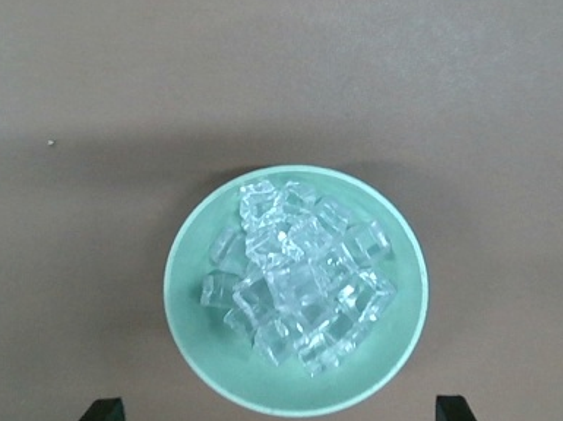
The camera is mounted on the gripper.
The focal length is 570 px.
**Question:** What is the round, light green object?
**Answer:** It is a bowl.

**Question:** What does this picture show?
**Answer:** A round, light green bowl holding a pile of clear, ice-like cubes sits on a plain brownish-grey surface, with two dark gripper tips at the bottom edge.

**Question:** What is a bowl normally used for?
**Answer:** It is normally used for holding food or other loose items.

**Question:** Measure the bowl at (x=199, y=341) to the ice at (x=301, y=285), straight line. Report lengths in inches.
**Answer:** 2.5 in

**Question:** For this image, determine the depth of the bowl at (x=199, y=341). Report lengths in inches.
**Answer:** 12.2 in

